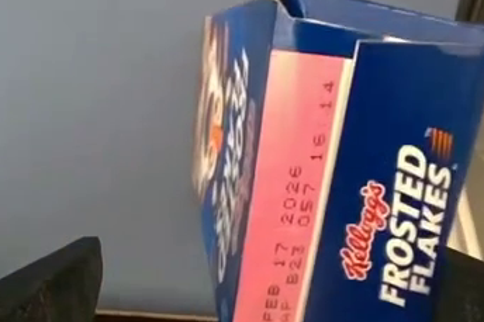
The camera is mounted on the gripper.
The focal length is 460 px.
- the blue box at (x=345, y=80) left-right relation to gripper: right
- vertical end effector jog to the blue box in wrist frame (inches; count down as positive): -2
